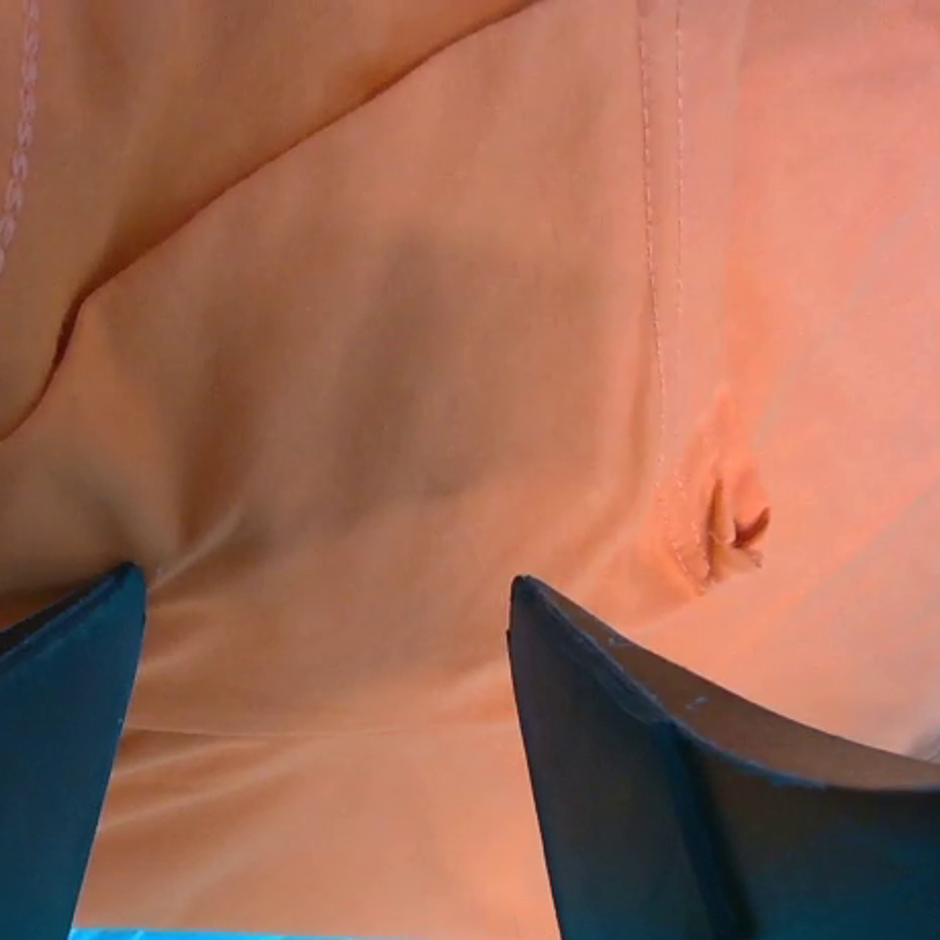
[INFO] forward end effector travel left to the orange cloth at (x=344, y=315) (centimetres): 3.4
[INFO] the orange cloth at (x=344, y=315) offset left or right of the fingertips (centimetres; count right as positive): 0.4
